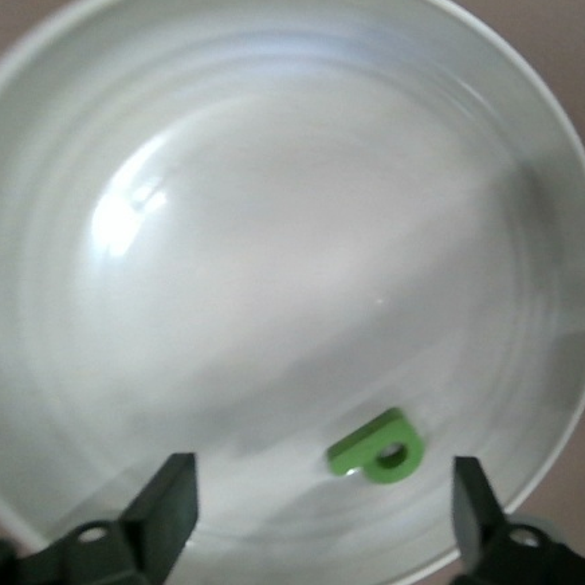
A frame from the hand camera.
L/R offset to the beige plate at [52, 124] ... left by 71mm
camera depth of the beige plate at [52, 124] ... 135mm
